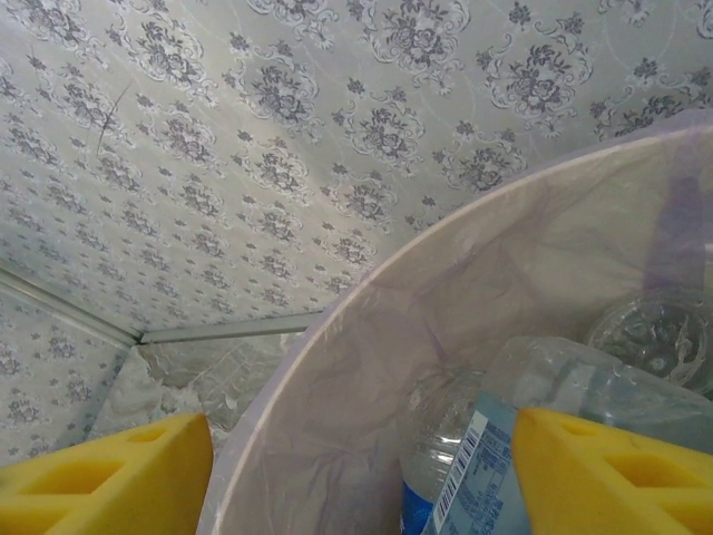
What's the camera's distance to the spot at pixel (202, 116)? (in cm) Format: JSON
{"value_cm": 36.6}
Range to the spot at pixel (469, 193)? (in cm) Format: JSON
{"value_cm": 38.3}
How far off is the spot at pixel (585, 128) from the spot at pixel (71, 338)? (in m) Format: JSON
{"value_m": 0.879}
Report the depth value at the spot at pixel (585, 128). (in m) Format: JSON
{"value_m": 0.308}
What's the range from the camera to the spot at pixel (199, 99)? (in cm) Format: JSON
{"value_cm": 35.2}
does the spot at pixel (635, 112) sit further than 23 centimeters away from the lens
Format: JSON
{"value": true}
